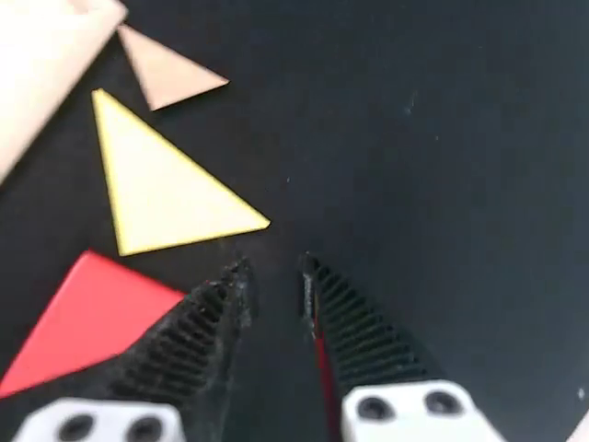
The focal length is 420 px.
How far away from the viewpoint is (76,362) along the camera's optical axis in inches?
7.49

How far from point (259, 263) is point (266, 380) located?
0.069m

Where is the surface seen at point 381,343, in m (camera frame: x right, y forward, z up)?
(0.021, 0.096, -0.029)

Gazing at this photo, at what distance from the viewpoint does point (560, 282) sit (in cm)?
32.9

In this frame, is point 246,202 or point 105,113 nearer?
point 105,113

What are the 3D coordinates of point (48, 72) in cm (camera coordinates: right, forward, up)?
(-9.5, 16.6, 5.6)

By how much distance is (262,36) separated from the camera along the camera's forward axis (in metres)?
0.200

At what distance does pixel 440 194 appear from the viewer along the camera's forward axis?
0.869ft

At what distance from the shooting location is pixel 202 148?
0.646ft

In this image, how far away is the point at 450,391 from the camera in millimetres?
79

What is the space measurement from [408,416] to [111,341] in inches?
6.29

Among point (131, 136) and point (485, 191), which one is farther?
point (485, 191)

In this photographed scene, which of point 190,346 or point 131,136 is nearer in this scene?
point 190,346

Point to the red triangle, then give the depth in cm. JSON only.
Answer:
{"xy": [87, 319], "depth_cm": 18.8}

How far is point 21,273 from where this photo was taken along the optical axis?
0.572 ft

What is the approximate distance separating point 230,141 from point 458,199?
0.157m

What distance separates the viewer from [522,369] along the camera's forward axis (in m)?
0.321

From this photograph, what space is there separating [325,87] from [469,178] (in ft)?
0.395
